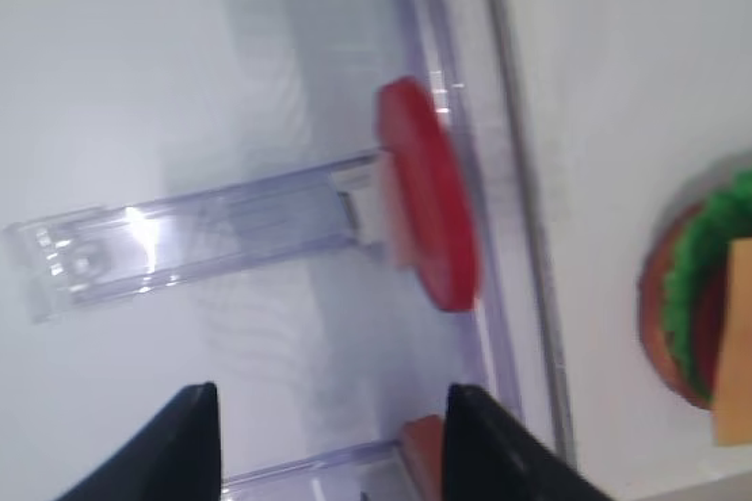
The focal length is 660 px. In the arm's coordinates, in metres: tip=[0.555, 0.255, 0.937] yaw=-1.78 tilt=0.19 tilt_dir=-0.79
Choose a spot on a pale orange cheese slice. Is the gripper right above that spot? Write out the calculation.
Pale orange cheese slice: at (736, 408)
Spot straight below the gripper: (288, 245)
Offset right in the image ≈ 0.175 m
Offset up in the image ≈ -0.064 m
Image right, in the arm's axes = (cos(yaw), sin(yaw)) = (cos(-1.78), sin(-1.78)) = (-0.208, -0.978)
Image up, in the arm's axes = (-sin(yaw), cos(yaw)) = (0.978, -0.208)
Move = offset right × image right + offset up × image up = 0.175 × (-0.208, -0.978) + (-0.064) × (0.978, -0.208) = (-0.099, -0.158) m
Target = tip + move = (0.555, 0.255) + (-0.099, -0.158) = (0.456, 0.097) m
Distance to move = √((-0.099)² + (-0.158)²) = 0.186 m
Lined up (within 0.02 m)? 0.186 ≥ 0.02, so no
